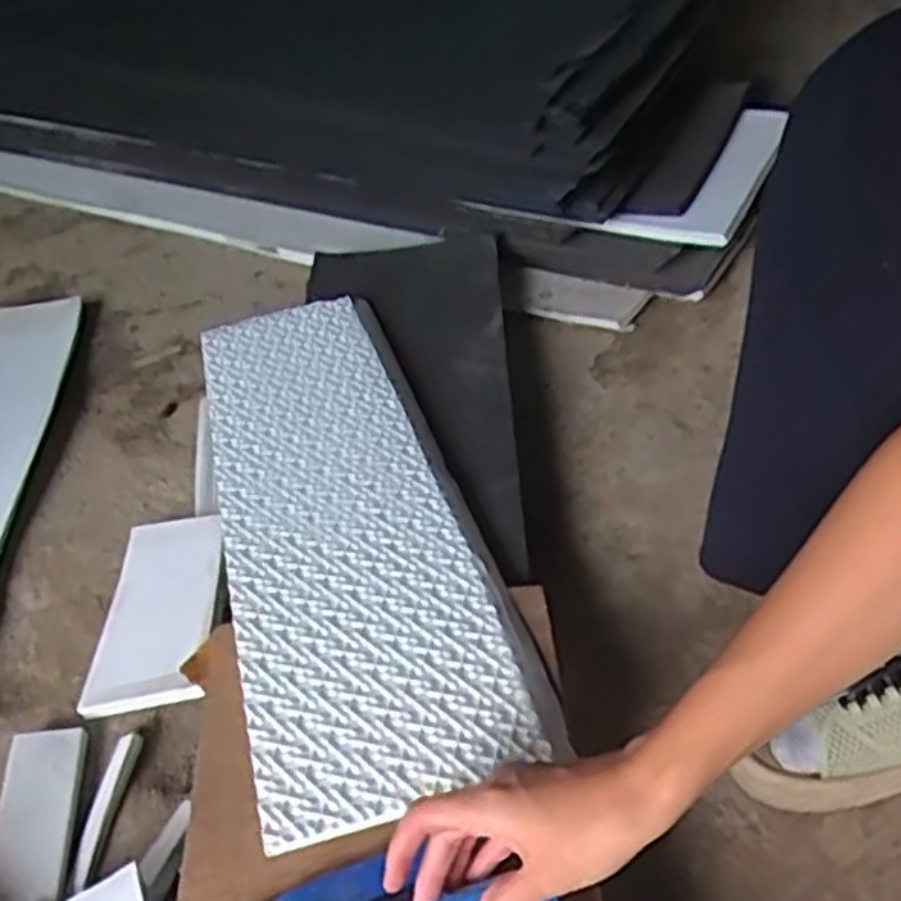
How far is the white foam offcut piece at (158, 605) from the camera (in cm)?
70.4
